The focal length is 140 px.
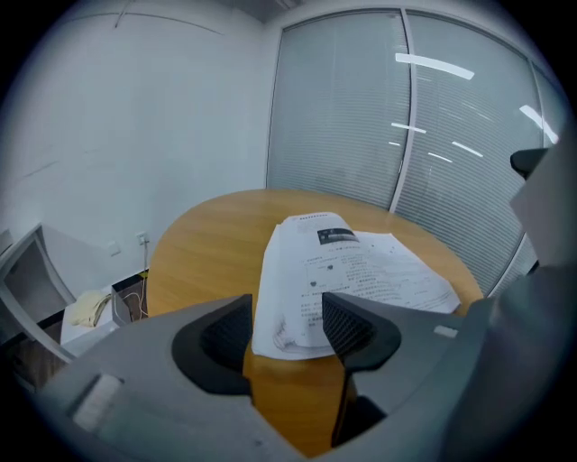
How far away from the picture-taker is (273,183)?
1.251 m

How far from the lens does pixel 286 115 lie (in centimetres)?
95.2

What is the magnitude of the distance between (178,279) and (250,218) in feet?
0.795

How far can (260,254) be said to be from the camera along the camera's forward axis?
241mm

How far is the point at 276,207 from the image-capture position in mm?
496

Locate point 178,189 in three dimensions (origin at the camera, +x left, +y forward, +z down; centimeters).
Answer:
(88.2, 88.8, -31.6)

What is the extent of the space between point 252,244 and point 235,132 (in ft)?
4.195

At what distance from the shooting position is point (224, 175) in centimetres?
114.3

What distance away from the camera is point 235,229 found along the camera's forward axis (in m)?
0.310

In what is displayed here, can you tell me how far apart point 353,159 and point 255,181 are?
3.124ft

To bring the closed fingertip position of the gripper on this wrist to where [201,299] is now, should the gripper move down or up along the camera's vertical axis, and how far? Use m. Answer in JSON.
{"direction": "down", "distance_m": 0.035}

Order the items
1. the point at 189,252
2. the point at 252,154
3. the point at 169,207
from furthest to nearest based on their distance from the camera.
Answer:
1. the point at 252,154
2. the point at 169,207
3. the point at 189,252

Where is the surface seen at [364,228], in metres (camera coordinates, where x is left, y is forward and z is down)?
(-0.247, 0.407, -0.002)

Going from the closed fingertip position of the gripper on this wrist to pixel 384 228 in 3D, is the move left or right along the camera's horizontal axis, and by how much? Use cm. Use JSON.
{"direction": "right", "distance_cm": 33.9}

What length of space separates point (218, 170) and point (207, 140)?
0.274 m

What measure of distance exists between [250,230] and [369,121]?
991mm

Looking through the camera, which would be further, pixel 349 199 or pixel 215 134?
pixel 215 134

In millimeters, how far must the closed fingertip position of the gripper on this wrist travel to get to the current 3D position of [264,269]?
108

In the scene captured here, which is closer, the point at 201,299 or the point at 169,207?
the point at 201,299

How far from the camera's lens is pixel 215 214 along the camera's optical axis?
15.00 inches

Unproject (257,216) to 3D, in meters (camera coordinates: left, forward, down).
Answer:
(0.093, 0.398, -0.040)

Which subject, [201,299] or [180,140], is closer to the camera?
[201,299]

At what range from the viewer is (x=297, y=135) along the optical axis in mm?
971

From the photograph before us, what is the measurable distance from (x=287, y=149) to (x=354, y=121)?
1.880 feet

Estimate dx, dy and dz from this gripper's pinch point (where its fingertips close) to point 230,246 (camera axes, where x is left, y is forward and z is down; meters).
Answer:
(0.120, 0.139, -0.020)

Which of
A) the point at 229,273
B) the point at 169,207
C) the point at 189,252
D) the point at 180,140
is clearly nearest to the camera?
the point at 229,273

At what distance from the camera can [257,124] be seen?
3.620 feet
